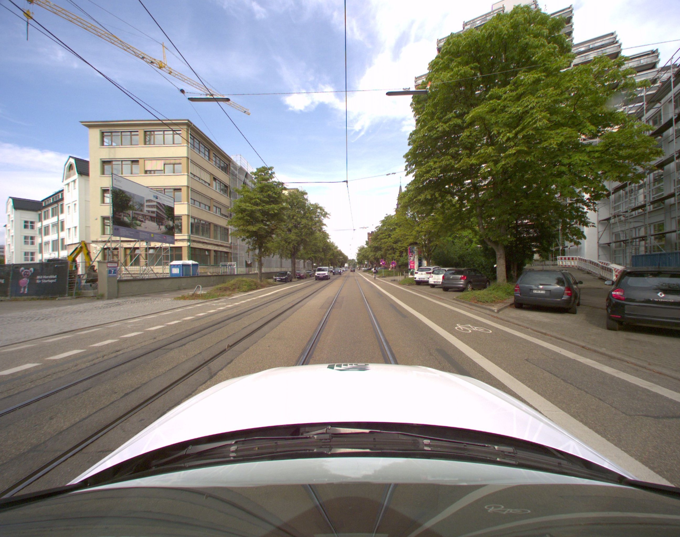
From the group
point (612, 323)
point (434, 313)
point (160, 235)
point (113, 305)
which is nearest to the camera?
point (612, 323)

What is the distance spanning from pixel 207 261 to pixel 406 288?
39.6 meters

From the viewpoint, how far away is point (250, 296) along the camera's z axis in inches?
607

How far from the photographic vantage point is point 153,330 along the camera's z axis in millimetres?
6584

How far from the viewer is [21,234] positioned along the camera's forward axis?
64151 millimetres

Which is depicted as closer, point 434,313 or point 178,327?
point 178,327

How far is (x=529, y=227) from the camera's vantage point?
1687 cm

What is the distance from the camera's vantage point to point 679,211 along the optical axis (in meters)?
14.5

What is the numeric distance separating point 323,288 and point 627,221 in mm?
21874

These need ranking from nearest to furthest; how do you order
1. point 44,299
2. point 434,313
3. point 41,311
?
point 434,313, point 41,311, point 44,299

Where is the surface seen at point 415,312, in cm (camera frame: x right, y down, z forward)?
(238, 152, 861)

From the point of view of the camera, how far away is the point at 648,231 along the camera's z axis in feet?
56.5

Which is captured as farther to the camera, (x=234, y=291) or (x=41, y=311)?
(x=234, y=291)

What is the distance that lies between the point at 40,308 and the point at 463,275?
65.9 feet

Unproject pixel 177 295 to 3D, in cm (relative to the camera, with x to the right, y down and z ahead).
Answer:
(-1046, 174, 1588)

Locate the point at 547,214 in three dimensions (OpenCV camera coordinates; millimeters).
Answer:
(12367, -3160, 15546)

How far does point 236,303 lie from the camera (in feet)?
39.3

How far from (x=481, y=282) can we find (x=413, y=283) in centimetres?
769

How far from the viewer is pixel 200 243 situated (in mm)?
37054

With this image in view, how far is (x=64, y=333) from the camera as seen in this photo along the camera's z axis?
6904 mm

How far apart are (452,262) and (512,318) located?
25811 mm

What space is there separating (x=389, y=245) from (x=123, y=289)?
33.9 metres

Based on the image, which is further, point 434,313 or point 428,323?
point 434,313
